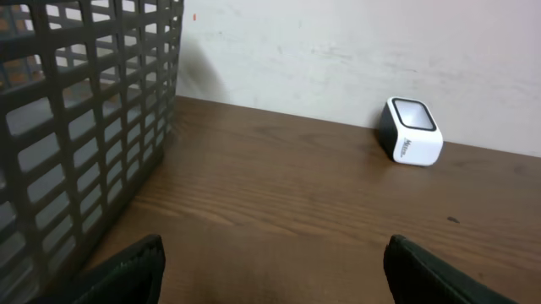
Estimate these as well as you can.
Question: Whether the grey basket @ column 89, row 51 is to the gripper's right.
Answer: No

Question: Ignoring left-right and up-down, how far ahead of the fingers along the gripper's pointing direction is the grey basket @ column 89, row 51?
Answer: About 11.6 centimetres

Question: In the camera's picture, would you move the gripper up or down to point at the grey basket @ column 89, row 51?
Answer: Up

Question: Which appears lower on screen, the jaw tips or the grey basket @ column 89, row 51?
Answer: The jaw tips

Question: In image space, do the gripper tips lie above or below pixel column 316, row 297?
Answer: Above

